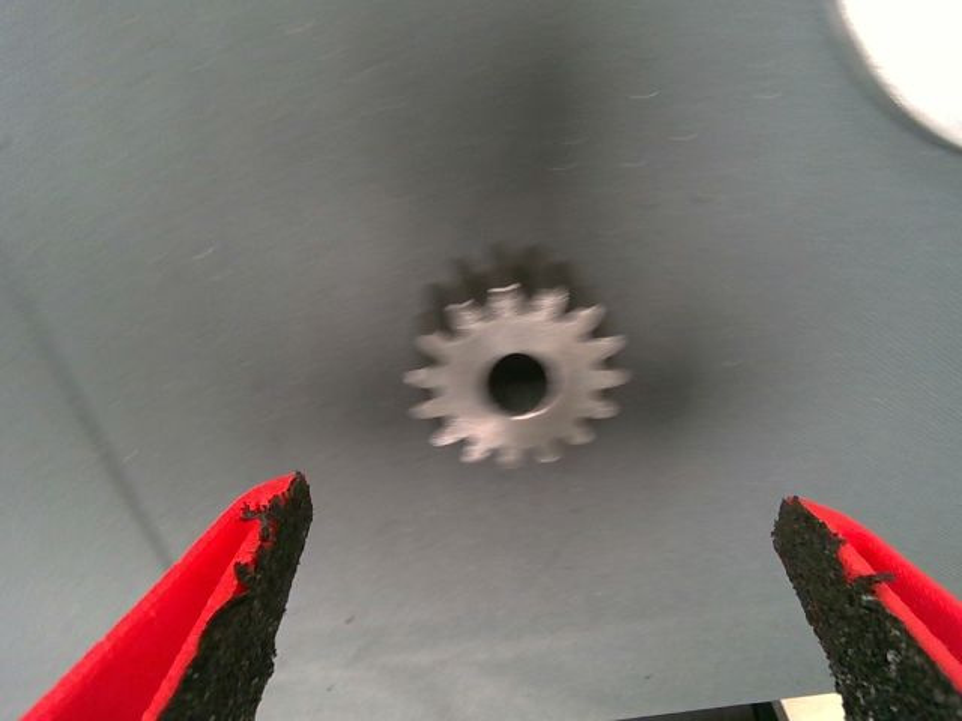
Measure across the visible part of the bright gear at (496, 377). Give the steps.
True size ≈ 3.6 cm
Edge pixels: (422, 388), (605, 363)
Size in the image = √((605 − 422)² + (388 − 363)²) = 185 px
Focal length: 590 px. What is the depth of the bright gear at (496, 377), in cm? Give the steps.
Depth = focal length × true size / size in the image = 590 × 3.6 / 185 = 11.5 cm
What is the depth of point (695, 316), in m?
0.136
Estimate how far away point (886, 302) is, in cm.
13.8
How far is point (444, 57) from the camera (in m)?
0.105
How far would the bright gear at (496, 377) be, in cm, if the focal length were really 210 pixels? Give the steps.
Depth = focal length × true size / size in the image = 210 × 3.6 / 185 = 4.1 cm
